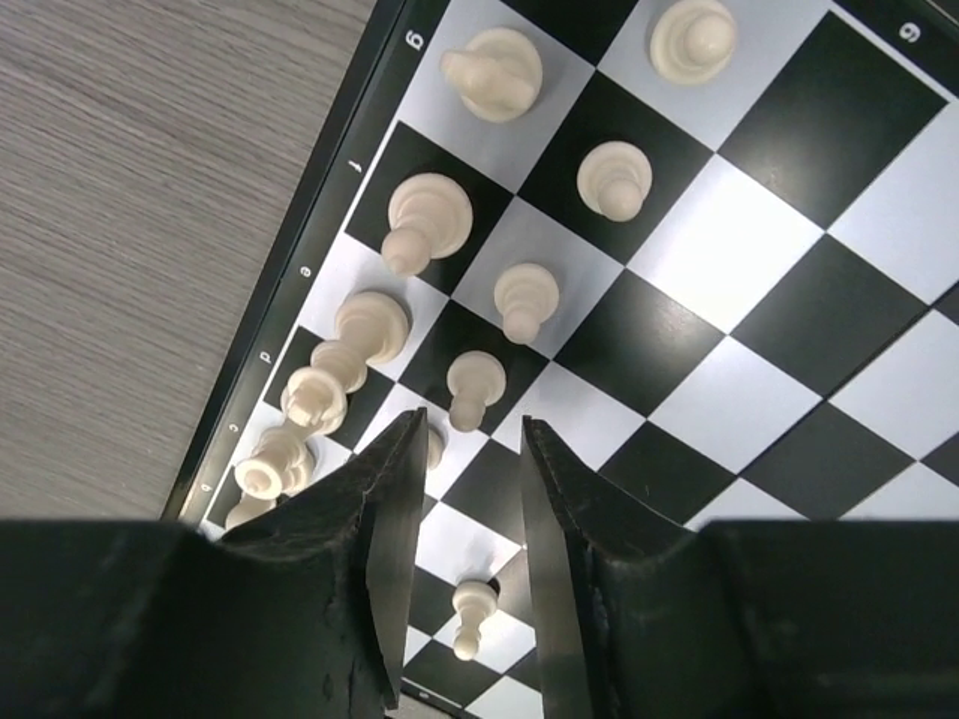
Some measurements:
[request] Which half of the photo could be discarded by mistake without losing the part of the board @ (746, 352), left or right?
[reply] Left.
[request] If you kept only the pixel columns with index above width / 2, would the part of the board @ (746, 352) still be visible?
[reply] Yes.
